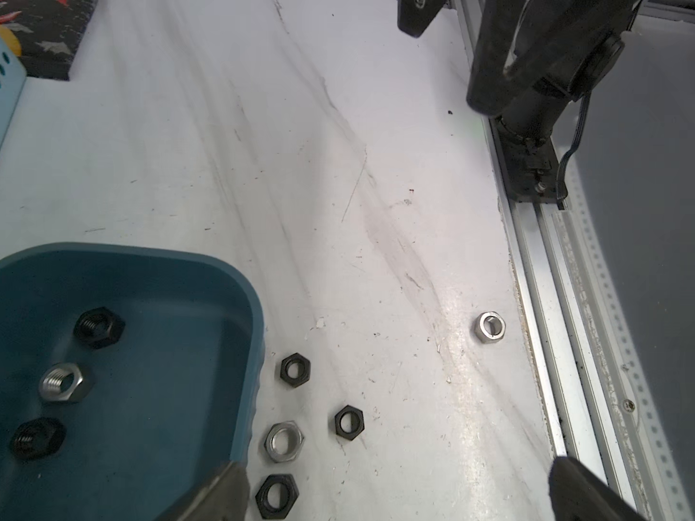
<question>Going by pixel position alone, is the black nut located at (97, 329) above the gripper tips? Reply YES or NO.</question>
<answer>YES.</answer>
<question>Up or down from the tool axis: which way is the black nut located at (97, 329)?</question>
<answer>To aim directly at the black nut located at (97, 329), the end effector must shift, in its own frame, down.</answer>
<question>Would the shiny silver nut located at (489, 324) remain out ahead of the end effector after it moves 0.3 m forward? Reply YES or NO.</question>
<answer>NO</answer>
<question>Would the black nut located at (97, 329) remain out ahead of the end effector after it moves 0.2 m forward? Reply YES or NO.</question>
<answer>NO</answer>
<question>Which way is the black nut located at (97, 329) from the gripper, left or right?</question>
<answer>Left, no doubt.</answer>
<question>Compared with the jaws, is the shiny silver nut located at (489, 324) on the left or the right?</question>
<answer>Right, no doubt.</answer>
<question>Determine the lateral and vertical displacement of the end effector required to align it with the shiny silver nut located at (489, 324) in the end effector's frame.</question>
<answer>You'd move 0.094 m to the right and 0.070 m down.</answer>
